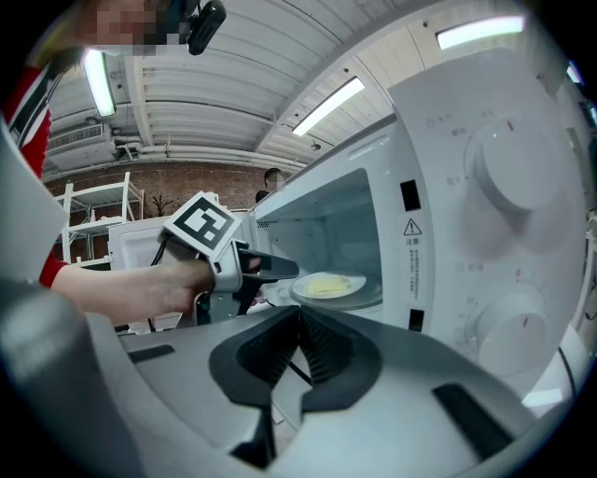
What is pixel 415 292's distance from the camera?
76 mm

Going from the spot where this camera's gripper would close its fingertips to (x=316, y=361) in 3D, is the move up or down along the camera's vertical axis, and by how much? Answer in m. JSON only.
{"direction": "down", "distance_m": 0.032}

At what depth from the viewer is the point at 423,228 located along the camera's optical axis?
0.229 ft

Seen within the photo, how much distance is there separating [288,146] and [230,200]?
147.3 cm

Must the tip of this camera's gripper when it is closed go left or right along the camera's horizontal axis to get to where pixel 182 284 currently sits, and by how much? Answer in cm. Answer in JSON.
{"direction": "left", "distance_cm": 10.9}

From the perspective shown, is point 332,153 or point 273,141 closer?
point 332,153

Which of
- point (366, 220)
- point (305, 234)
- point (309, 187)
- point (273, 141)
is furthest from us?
point (273, 141)

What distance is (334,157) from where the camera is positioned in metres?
0.12

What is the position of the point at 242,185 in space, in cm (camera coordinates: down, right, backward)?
(-89.7, -99.2, -228.7)

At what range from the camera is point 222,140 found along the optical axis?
73.89 inches

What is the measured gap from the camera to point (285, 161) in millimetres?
2506

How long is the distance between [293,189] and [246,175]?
2587mm

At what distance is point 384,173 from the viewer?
84 millimetres

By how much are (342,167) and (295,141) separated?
2762 millimetres

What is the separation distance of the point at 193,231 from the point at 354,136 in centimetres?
16.4

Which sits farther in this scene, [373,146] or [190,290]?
[190,290]

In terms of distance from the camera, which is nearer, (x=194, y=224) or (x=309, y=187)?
(x=194, y=224)

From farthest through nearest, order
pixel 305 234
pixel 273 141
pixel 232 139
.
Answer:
pixel 273 141, pixel 232 139, pixel 305 234

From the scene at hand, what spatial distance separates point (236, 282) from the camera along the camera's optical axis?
0.13 m

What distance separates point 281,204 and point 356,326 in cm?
17.4

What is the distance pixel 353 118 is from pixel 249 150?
187.1 centimetres

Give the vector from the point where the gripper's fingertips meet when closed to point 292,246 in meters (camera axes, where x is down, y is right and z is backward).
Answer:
(-0.027, -0.010, -0.271)

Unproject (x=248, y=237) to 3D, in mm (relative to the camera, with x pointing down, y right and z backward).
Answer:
(2, -110, -299)

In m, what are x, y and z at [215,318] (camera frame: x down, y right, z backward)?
(0.082, -0.083, -0.117)

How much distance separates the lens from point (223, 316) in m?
0.12

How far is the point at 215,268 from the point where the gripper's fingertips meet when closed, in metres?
0.08

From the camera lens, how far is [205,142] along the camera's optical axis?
1.79m
